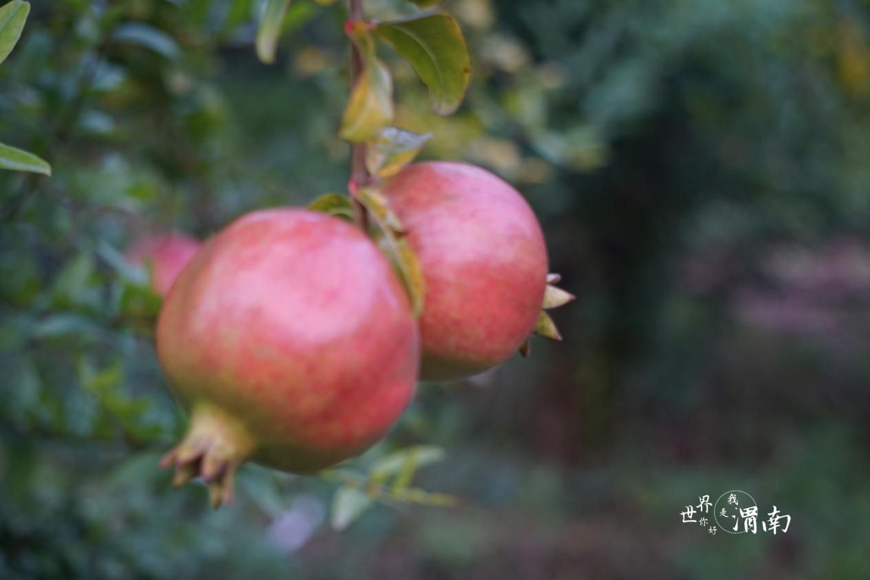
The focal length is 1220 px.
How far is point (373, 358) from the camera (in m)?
0.392
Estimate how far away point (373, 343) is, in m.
0.393
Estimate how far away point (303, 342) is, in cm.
38.1
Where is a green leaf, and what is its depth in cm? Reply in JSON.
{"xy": [395, 245], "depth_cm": 41.5}
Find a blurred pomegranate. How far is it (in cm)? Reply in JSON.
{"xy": [470, 265], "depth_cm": 43.3}
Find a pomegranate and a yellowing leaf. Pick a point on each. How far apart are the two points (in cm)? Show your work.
Pomegranate: pixel (285, 347), depth ≈ 38.0 cm
Yellowing leaf: pixel (368, 93), depth ≈ 41.7 cm
Gap in the image plane ≈ 8.9 cm
Depth gap = 41.7 − 38.0 = 3.7 cm
Distance = √(gap in the image plane² + depth gap²) = √(8.9² + 3.7²) = 9.6 cm
